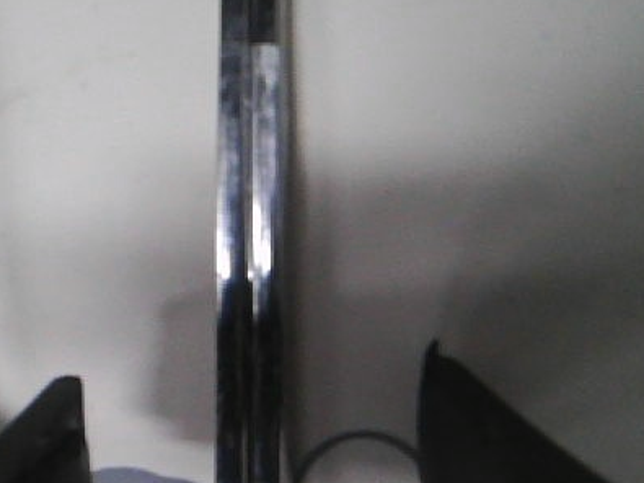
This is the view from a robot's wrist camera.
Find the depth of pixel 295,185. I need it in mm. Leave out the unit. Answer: 126
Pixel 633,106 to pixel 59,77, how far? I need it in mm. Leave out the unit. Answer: 88
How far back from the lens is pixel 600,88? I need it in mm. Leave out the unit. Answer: 115
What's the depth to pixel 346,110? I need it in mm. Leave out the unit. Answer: 122
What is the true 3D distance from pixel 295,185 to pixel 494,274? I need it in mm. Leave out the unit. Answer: 33
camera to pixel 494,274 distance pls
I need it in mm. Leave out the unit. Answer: 123
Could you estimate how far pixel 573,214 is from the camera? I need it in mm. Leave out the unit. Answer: 119
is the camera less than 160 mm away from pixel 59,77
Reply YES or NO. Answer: YES.
